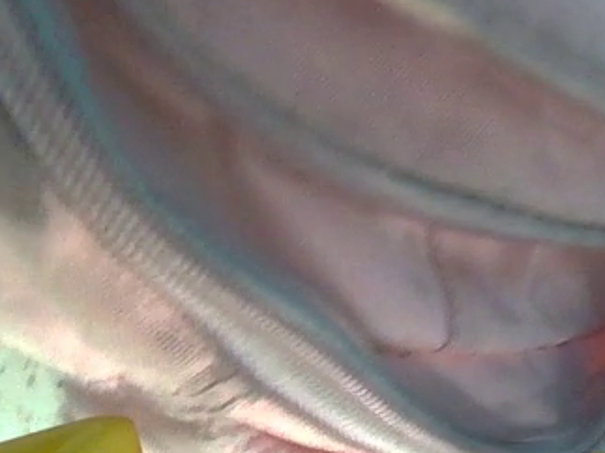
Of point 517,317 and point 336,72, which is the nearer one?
point 336,72

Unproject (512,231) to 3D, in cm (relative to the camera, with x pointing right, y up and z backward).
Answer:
(4.8, -0.1, -16.4)

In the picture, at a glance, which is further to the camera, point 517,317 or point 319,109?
point 517,317

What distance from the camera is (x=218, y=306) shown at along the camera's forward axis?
0.112 metres

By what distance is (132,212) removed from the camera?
0.106 m

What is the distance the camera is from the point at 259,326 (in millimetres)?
114

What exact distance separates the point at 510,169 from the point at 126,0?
86 mm

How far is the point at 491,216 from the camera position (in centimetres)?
15.7

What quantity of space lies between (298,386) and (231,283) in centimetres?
2.4

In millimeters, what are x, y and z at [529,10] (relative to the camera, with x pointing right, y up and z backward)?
(41, 39, -125)

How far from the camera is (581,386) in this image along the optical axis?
7.50 inches

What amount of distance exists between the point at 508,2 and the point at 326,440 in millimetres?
86

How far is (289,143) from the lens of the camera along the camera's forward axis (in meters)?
0.127

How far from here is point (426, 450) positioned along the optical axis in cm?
14.5

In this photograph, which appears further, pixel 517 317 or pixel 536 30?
pixel 517 317

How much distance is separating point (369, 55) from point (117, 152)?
1.94 inches

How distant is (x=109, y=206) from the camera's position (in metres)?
0.105

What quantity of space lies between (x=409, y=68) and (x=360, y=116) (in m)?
0.013

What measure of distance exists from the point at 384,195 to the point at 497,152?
29 mm

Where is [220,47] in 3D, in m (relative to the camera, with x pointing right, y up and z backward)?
(-0.013, 0.029, -0.118)

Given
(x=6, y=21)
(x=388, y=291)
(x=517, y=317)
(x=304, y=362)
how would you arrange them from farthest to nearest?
(x=517, y=317)
(x=388, y=291)
(x=304, y=362)
(x=6, y=21)

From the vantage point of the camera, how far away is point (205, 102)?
120mm

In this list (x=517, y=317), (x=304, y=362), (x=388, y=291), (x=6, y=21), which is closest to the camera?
(x=6, y=21)
